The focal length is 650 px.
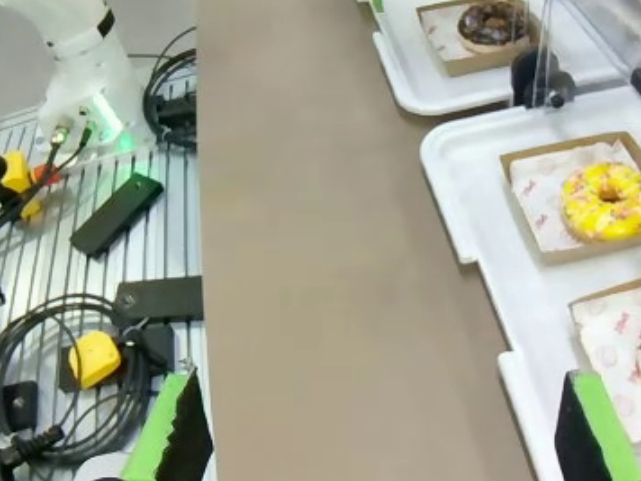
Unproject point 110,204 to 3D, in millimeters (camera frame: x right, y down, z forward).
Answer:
(-310, -51, 927)

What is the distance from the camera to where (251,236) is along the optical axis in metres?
0.661

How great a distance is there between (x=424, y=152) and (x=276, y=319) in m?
0.225

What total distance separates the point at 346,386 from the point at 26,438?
430 mm

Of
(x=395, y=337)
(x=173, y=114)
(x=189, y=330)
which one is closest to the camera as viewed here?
(x=395, y=337)

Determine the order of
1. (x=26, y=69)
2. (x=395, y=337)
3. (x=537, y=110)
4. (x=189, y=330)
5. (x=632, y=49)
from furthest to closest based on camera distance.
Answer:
(x=26, y=69) → (x=189, y=330) → (x=537, y=110) → (x=395, y=337) → (x=632, y=49)

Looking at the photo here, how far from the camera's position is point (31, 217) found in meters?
0.969

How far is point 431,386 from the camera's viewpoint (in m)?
0.519

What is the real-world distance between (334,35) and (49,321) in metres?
0.551

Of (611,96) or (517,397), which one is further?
(611,96)

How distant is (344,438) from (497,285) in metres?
0.184

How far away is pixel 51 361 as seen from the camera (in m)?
0.784

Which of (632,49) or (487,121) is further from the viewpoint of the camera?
(487,121)

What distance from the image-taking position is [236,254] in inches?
25.63

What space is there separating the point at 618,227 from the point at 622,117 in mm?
171

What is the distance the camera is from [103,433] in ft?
2.297

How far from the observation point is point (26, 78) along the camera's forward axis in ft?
8.878

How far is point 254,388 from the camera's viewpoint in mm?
552

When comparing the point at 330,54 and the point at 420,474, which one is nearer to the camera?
the point at 420,474

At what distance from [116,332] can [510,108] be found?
537 mm

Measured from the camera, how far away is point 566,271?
0.549m

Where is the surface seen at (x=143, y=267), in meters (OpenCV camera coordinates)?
(-0.239, 0.038, 0.857)

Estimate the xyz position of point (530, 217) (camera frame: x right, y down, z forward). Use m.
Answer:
(0.198, -0.021, 0.593)
